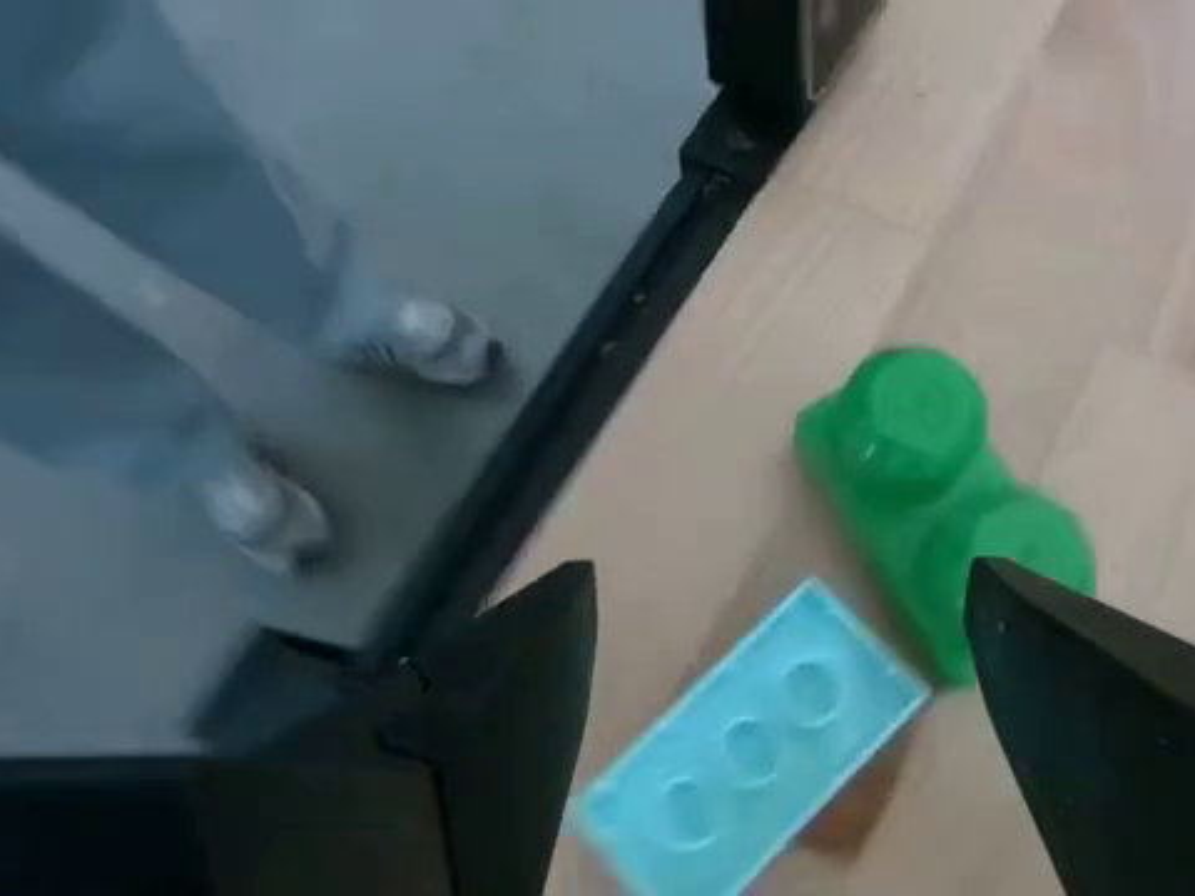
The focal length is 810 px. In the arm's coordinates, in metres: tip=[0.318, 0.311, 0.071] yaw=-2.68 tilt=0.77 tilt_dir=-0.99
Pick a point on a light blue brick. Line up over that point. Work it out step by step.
Light blue brick: pixel (748, 745)
Spot straight below the gripper: (785, 652)
Error right in the picture ≈ -0.007 m
Error up in the picture ≈ -0.017 m
Picture right, in the arm's axes = (cos(yaw), sin(yaw)) = (cos(-2.68), sin(-2.68)) = (-0.895, -0.445)
Picture up, in the arm's axes = (-sin(yaw), cos(yaw)) = (0.445, -0.895)
Move = error right × picture right + error up × picture up = -0.007 × (-0.895, -0.445) + (-0.017) × (0.445, -0.895) = (-0.001, 0.018) m
Goal = tip + move = (0.318, 0.311) + (-0.001, 0.018) = (0.317, 0.329) m
Length of the move = √((-0.001)² + 0.018²) = 0.018 m
Lined up before moving (within 0.02 m)? 0.018 < 0.02, so yes
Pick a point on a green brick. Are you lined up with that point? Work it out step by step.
Green brick: pixel (934, 499)
Spot straight below the gripper: (785, 652)
Error right in the picture ≈ 0.029 m
Error up in the picture ≈ 0.024 m
Picture right, in the arm's axes = (cos(yaw), sin(yaw)) = (cos(-2.68), sin(-2.68)) = (-0.895, -0.445)
Picture up, in the arm's axes = (-sin(yaw), cos(yaw)) = (0.445, -0.895)
Move = error right × picture right + error up × picture up = 0.029 × (-0.895, -0.445) + 0.024 × (0.445, -0.895) = (-0.015, -0.034) m
Goal = tip + move = (0.318, 0.311) + (-0.015, -0.034) = (0.303, 0.277) m
Length of the move = √((-0.015)² + (-0.034)²) = 0.037 m
Lined up (within 0.02 m)? 0.037 ≥ 0.02, so no
